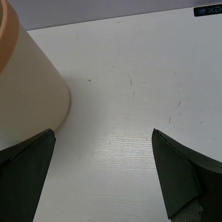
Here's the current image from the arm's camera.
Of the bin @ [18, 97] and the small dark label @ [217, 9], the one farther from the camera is the small dark label.
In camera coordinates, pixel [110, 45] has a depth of 515 mm.
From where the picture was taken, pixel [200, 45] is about 448 mm away.
